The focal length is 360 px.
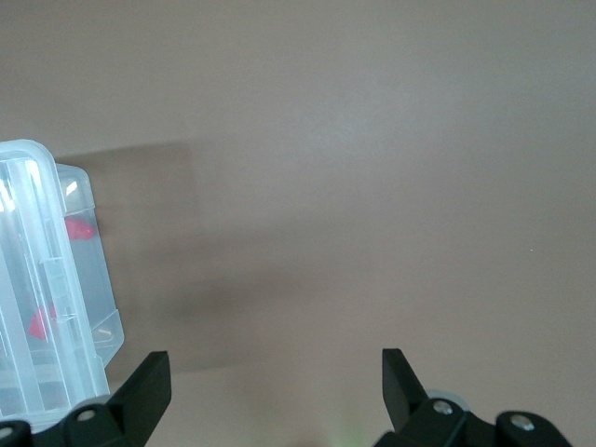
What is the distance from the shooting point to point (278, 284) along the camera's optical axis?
65.2cm

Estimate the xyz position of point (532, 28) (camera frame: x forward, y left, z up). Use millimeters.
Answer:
(587, -381, 323)

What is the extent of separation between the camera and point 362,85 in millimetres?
601

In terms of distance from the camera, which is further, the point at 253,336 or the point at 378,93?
the point at 253,336

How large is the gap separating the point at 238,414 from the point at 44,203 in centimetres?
50.3

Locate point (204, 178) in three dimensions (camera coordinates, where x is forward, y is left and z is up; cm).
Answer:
(62.5, 16.6, 8.1)

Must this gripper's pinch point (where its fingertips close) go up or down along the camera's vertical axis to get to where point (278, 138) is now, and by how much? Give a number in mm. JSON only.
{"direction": "up", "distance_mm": 207}

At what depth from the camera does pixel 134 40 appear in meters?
0.592

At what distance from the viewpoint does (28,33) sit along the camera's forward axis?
1.939ft

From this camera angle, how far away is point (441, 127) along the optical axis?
610mm

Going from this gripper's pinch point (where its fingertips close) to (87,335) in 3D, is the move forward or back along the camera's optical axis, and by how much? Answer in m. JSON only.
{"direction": "forward", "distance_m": 0.326}

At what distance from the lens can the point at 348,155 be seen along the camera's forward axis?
61.8cm

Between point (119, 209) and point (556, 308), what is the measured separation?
2.661ft

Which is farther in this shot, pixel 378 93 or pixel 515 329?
pixel 515 329

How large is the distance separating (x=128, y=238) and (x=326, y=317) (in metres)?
0.382

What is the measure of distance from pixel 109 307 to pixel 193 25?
50.8 centimetres

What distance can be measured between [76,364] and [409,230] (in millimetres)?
554

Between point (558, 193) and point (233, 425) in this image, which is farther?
point (233, 425)

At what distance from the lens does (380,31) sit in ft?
1.930

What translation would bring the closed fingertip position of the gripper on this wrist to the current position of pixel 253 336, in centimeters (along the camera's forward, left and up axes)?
(50.3, 7.5, -14.7)

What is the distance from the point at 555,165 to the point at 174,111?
66.1 centimetres

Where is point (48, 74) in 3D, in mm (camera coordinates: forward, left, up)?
(600, 423, 254)

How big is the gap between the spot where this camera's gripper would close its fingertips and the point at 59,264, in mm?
438

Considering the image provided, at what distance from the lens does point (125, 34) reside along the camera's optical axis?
0.591 metres

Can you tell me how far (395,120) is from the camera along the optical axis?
609 mm
